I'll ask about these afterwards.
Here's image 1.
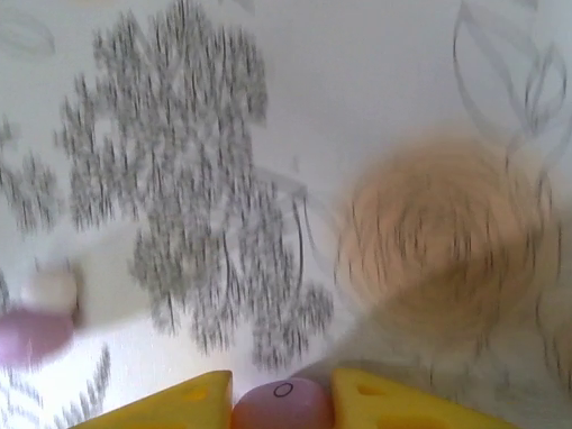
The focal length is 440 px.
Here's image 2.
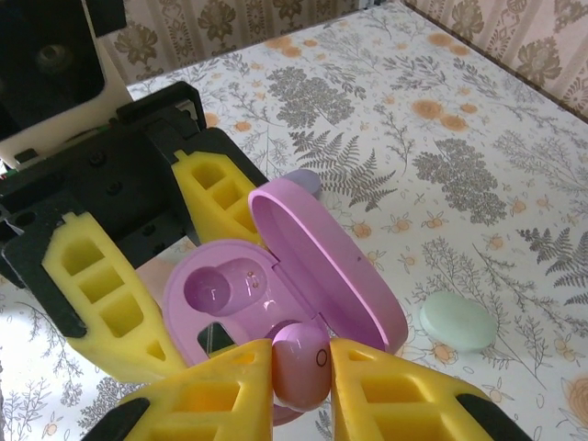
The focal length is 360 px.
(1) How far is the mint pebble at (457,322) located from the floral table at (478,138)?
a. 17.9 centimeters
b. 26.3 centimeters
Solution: b.
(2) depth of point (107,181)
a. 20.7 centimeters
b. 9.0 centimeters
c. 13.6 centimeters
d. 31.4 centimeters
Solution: c.
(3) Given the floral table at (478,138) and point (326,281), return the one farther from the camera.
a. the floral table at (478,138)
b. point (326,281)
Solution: a.
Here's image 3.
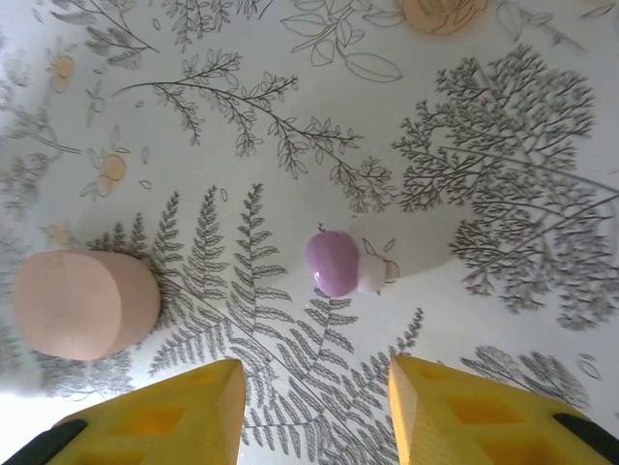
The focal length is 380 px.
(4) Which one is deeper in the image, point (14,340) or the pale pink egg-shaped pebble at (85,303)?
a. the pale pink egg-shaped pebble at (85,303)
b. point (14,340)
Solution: b.
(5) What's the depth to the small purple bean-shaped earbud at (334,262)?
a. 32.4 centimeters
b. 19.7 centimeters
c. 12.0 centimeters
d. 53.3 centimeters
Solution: c.
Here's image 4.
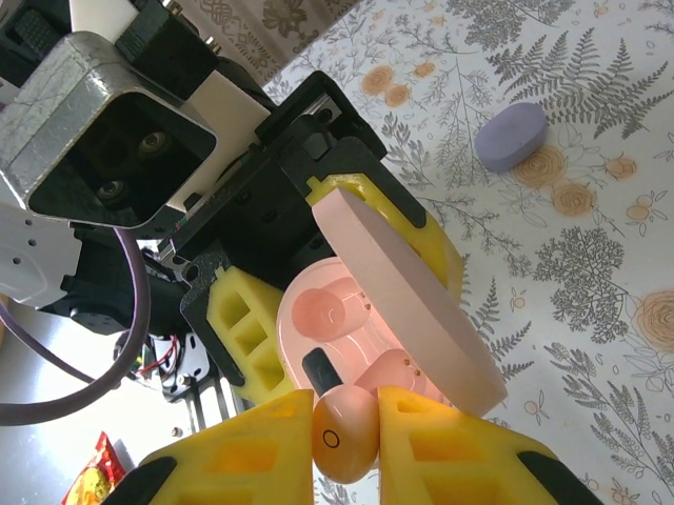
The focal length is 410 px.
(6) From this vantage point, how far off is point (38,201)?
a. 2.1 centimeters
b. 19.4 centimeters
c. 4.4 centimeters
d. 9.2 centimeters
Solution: d.
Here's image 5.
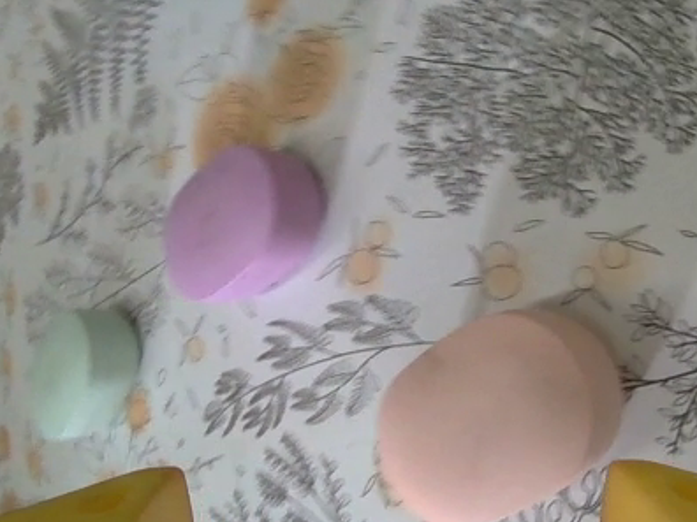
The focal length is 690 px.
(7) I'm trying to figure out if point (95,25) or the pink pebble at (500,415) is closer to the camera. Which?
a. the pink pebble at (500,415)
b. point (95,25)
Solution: a.
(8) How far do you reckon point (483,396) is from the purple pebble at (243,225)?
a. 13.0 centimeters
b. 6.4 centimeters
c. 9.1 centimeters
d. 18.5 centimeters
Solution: c.
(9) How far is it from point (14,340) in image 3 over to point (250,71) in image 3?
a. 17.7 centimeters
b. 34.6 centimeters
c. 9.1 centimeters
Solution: a.
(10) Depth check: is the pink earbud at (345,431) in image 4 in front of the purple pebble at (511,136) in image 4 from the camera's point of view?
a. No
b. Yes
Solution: b.
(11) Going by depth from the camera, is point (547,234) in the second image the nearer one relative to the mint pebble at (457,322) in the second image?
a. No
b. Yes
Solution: a.
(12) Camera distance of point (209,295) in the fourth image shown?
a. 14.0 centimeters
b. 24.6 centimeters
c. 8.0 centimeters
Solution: a.
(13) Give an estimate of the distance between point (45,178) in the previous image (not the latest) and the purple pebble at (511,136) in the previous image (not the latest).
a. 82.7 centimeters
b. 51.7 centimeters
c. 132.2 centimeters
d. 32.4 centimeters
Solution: d.
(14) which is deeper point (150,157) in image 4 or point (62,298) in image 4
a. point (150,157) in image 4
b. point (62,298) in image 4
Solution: b.
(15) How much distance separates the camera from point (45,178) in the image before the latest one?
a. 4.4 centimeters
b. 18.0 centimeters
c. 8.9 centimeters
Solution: c.
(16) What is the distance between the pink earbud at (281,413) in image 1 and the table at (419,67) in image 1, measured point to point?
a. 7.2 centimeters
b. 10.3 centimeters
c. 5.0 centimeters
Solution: a.
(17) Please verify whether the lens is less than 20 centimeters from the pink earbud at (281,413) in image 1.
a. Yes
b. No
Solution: a.
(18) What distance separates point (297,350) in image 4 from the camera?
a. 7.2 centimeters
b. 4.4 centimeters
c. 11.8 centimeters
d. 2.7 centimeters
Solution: c.
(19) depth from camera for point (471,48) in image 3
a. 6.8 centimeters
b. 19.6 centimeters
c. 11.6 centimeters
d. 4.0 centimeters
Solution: c.
